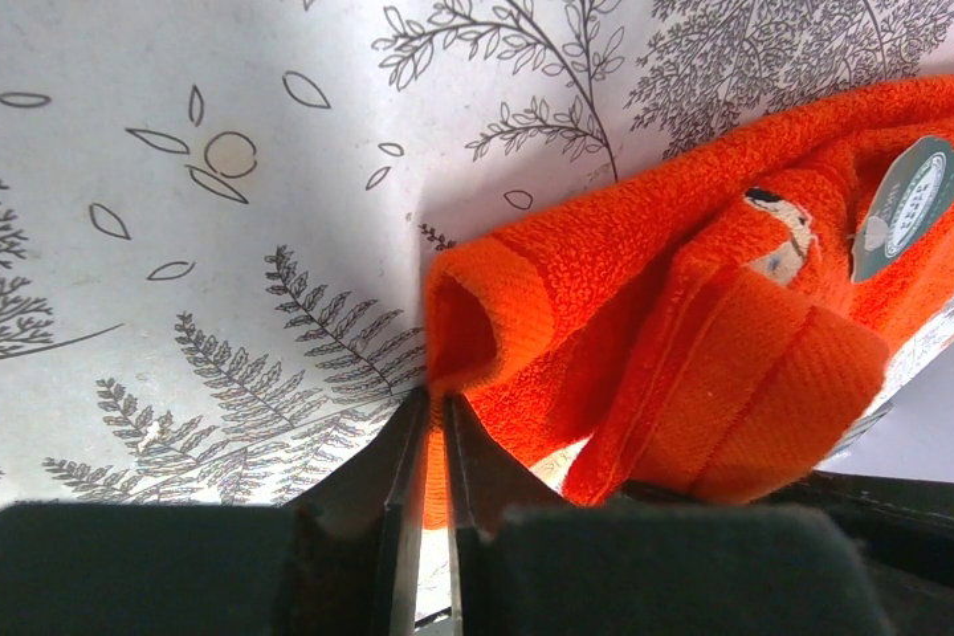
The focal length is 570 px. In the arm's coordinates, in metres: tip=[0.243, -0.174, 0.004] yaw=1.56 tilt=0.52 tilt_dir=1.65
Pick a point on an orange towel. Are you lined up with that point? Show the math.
Orange towel: pixel (653, 321)
Going straight down, the gripper lands at: (429, 392)
Offset right in the picture ≈ 0.042 m
Offset up in the picture ≈ 0.031 m
Picture right, in the arm's axes = (cos(yaw), sin(yaw)) = (cos(1.56), sin(1.56)) = (0.011, 1.000)
Picture up, in the arm's axes = (-sin(yaw), cos(yaw)) = (-1.000, 0.011)
Move = offset right × picture right + offset up × picture up = 0.042 × (0.011, 1.000) + 0.031 × (-1.000, 0.011) = (-0.031, 0.042) m
New position = tip + move = (0.243, -0.174) + (-0.031, 0.042) = (0.212, -0.132) m
Distance to move = √((-0.031)² + 0.042²) = 0.052 m
Lined up (within 0.02 m)? 0.052 ≥ 0.02, so no
